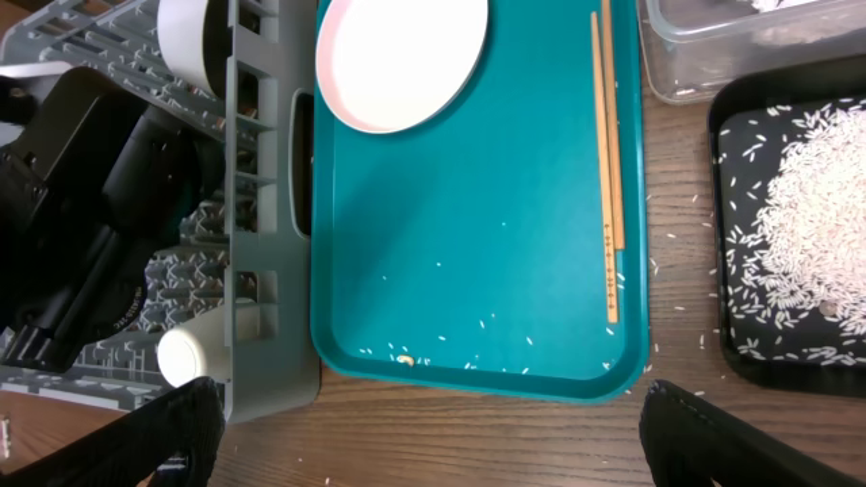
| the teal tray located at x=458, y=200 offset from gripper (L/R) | Right: 2.3 cm |
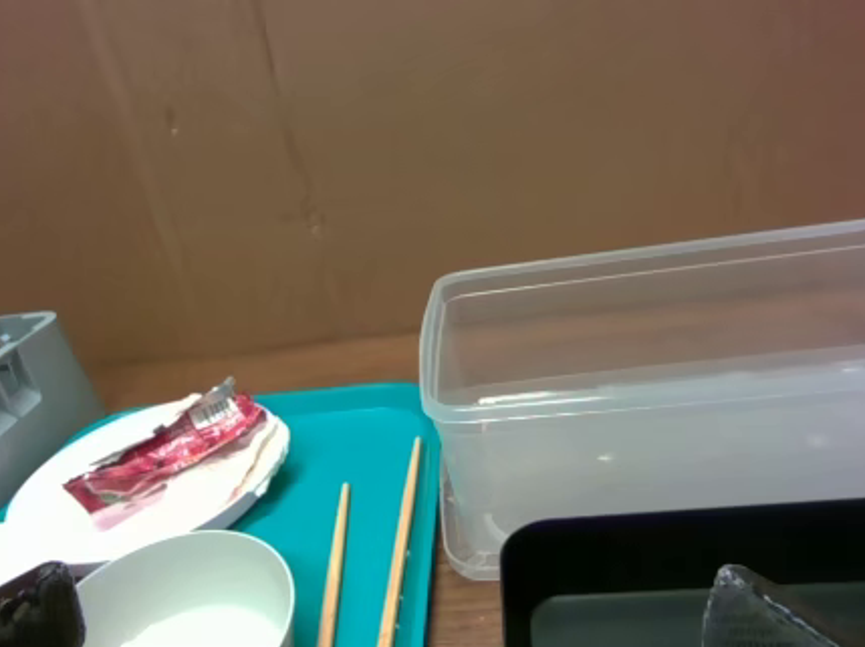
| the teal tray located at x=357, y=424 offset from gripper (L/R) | Left: 2.6 cm |
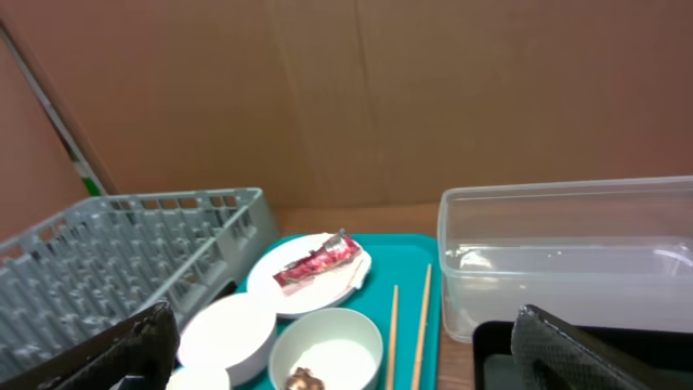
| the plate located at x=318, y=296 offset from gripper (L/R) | Left: 3.8 cm |
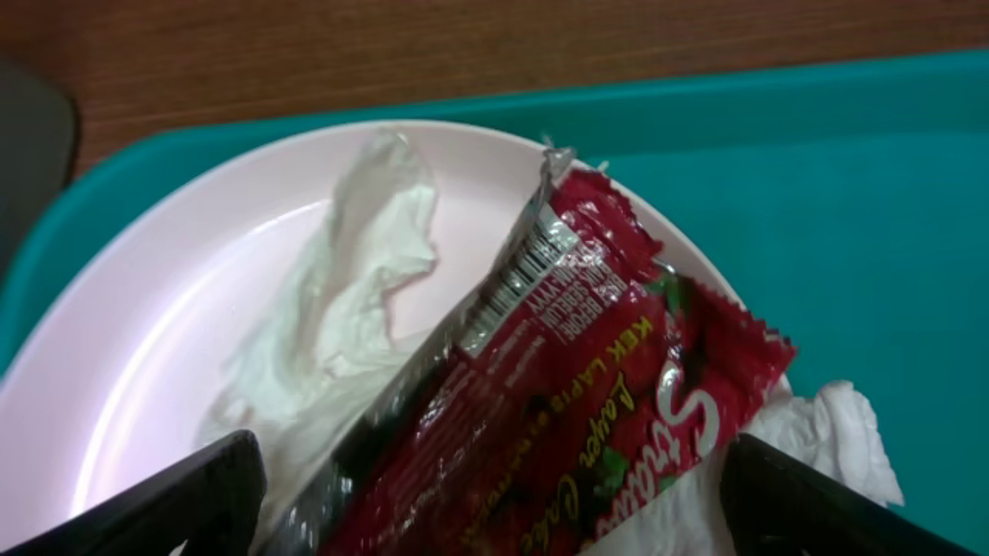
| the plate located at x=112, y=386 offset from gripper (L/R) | Left: 9.8 cm |
